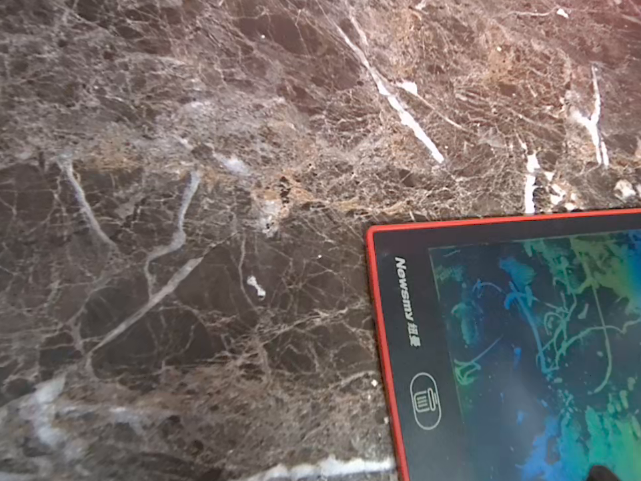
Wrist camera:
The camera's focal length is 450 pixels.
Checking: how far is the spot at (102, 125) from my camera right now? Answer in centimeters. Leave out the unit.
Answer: 19.2
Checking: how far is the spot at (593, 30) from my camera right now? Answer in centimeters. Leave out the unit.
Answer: 27.7
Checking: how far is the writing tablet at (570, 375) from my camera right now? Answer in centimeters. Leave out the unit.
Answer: 19.2
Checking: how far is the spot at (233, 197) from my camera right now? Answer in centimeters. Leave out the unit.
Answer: 19.3
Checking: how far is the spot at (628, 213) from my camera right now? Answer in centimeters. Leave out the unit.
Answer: 22.9
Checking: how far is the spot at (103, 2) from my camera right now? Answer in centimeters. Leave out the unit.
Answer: 20.9
